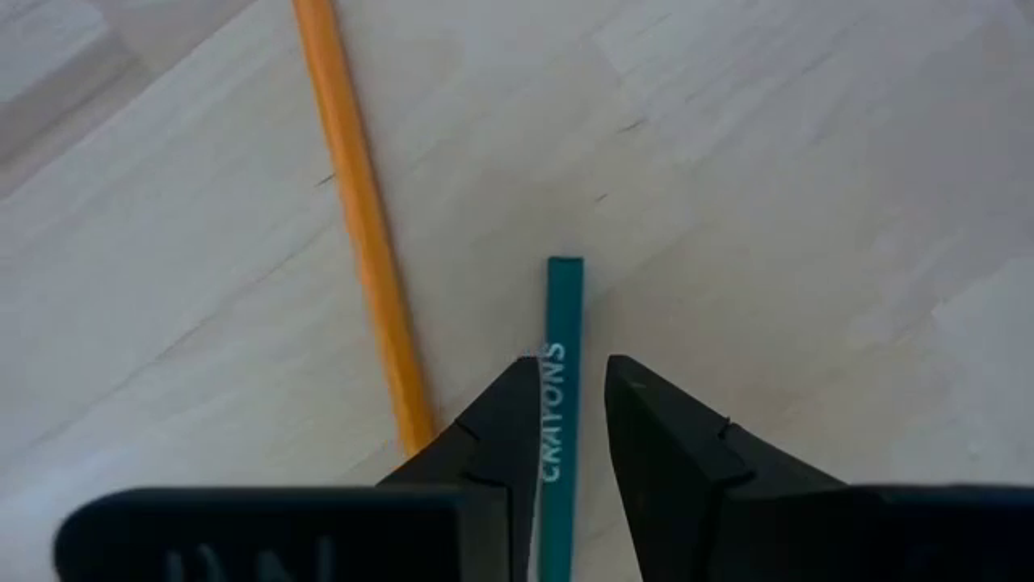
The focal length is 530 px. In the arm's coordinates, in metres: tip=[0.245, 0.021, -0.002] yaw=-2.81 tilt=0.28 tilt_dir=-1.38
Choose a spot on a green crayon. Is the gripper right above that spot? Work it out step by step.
Green crayon: pixel (556, 388)
Going straight down, the gripper lands at: (566, 381)
Error right in the picture ≈ -0.002 m
Error up in the picture ≈ -0.002 m
Picture right, in the arm's axes = (cos(yaw), sin(yaw)) = (cos(-2.81), sin(-2.81)) = (-0.946, -0.326)
Picture up, in the arm's axes = (-sin(yaw), cos(yaw)) = (0.326, -0.946)
Move = error right × picture right + error up × picture up = -0.002 × (-0.946, -0.326) + (-0.002) × (0.326, -0.946) = (0.001, 0.003) m
Target = tip + move = (0.245, 0.021) + (0.001, 0.003) = (0.246, 0.024) m
Distance to move = √(0.001² + 0.003²) = 0.003 m
Lined up (within 0.02 m)? 0.003 < 0.02, so yes
